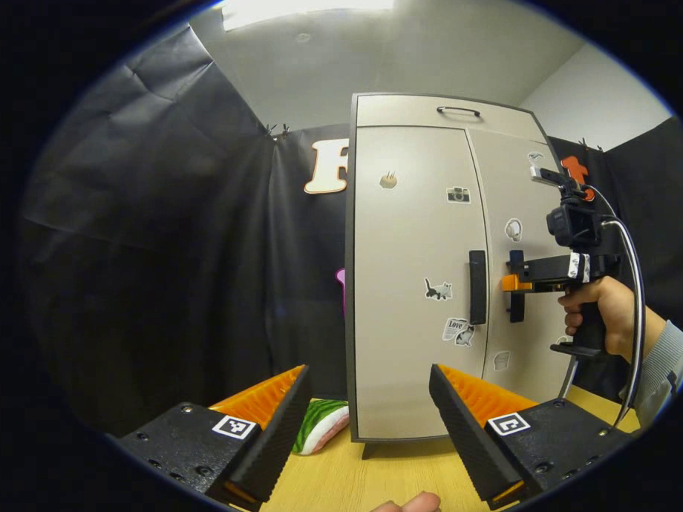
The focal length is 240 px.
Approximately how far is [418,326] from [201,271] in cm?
57.0

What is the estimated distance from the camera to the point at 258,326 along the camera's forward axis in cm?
86.4

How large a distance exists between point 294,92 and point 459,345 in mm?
2337

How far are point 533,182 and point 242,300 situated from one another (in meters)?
0.945

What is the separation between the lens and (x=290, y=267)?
912mm

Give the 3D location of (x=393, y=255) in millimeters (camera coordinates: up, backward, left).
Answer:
(1, -409, -90)

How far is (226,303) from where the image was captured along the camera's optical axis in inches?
27.02

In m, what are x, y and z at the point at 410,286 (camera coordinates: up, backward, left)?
(-0.061, -0.396, -0.120)

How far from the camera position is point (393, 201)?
42.4 centimetres

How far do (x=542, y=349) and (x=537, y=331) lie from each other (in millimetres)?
56

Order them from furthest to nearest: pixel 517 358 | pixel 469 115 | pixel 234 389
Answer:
1. pixel 234 389
2. pixel 469 115
3. pixel 517 358

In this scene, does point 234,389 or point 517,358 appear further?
point 234,389

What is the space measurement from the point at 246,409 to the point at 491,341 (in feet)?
1.429

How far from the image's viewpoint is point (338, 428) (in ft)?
1.642

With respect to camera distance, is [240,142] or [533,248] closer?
[533,248]

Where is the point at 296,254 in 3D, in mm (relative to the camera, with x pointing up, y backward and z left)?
(9, -915, 176)

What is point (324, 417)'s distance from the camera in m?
0.512

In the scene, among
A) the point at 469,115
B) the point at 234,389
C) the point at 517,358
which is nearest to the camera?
the point at 517,358

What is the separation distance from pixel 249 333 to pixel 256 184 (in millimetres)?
653

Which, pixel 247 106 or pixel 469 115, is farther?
pixel 247 106

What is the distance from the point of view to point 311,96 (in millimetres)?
1590

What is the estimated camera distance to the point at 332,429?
483mm

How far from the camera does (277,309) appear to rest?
2.951ft
